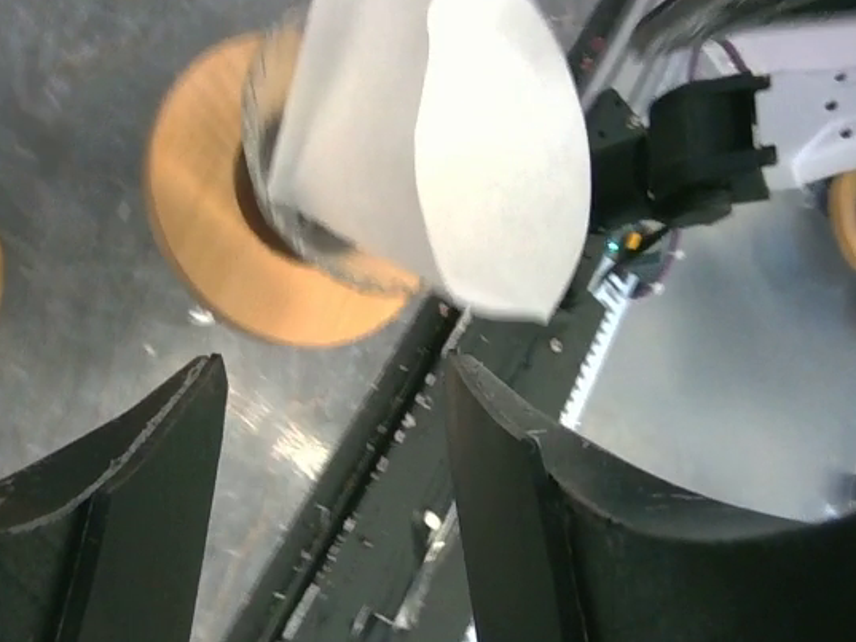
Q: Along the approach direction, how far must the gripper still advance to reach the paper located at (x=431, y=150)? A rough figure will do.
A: Something like 2 inches.
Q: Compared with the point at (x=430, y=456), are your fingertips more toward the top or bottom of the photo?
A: The fingertips are closer to the top edge than the point at (x=430, y=456).
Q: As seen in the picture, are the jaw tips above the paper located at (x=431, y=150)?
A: No.
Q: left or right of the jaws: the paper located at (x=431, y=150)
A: Right, judging by the image.
